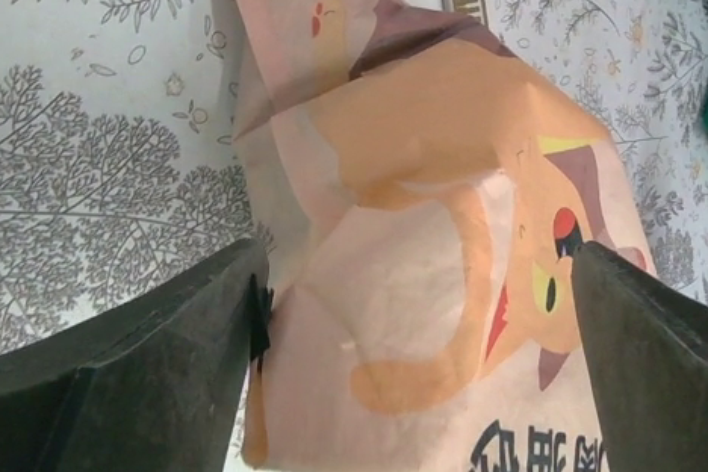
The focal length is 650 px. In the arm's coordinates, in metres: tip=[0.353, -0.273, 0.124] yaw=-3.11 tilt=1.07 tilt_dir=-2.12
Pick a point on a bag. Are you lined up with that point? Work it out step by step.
Bag: pixel (437, 177)
Going straight down, the gripper lands at: (358, 241)
Offset right in the picture ≈ 0.029 m
Offset up in the picture ≈ 0.015 m
Picture right, in the arm's axes = (cos(yaw), sin(yaw)) = (cos(-3.11), sin(-3.11)) = (-1.000, -0.032)
Picture up, in the arm's axes = (-sin(yaw), cos(yaw)) = (0.032, -1.000)
Move = offset right × picture right + offset up × picture up = 0.029 × (-1.000, -0.032) + 0.015 × (0.032, -1.000) = (-0.029, -0.016) m
New position = tip + move = (0.353, -0.273) + (-0.029, -0.016) = (0.324, -0.289) m
Distance to move = √((-0.029)² + (-0.016)²) = 0.033 m
Lined up (within 0.02 m)? 0.033 ≥ 0.02, so no
